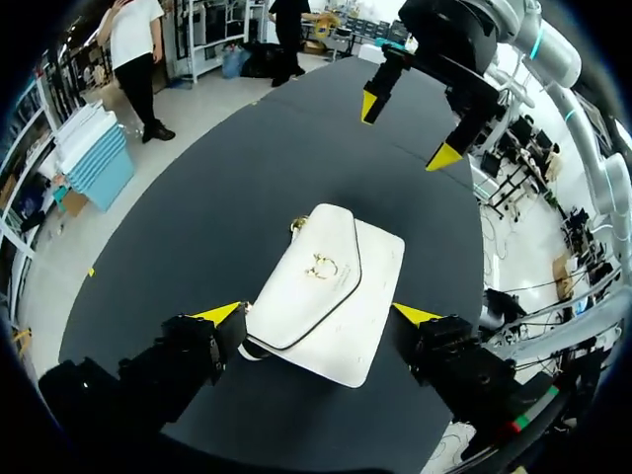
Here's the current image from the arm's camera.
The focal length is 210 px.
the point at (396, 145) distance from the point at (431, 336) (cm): 53
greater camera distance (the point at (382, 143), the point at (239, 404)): point at (382, 143)
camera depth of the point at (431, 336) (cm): 7
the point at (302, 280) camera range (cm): 22
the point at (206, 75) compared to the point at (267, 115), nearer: point at (267, 115)
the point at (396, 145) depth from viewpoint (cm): 49
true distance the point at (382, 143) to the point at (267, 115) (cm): 31
